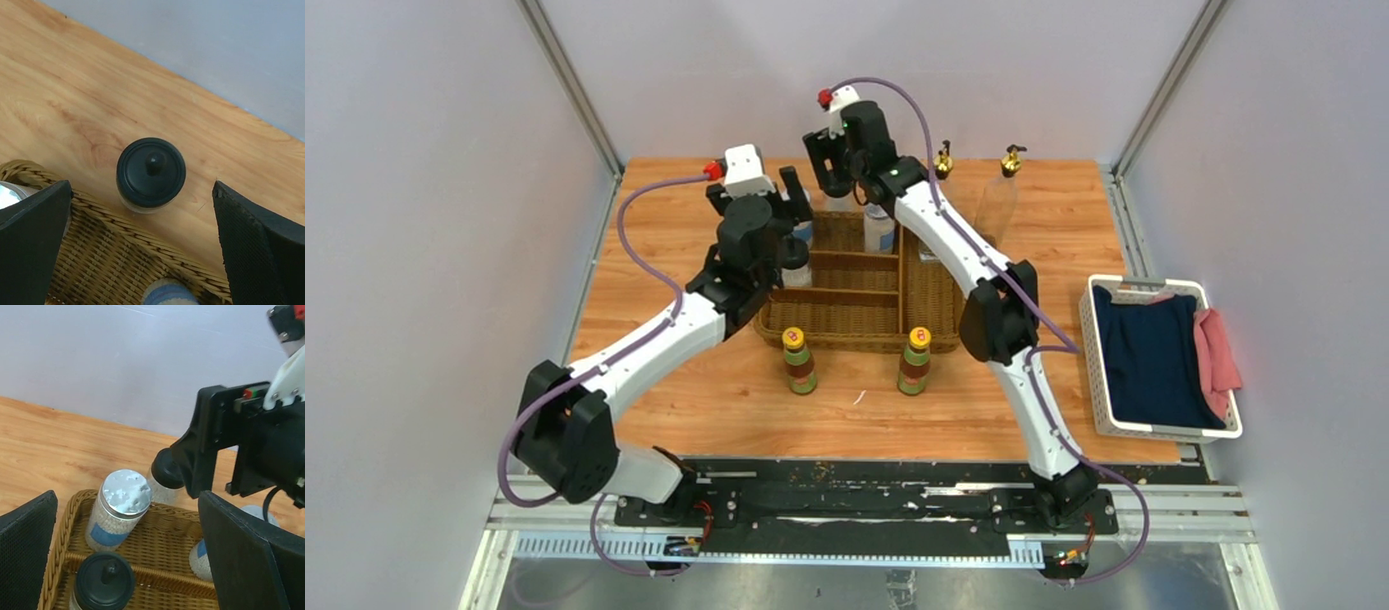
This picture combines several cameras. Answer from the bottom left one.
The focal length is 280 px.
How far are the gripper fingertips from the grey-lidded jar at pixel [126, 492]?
It's 15.2 cm.
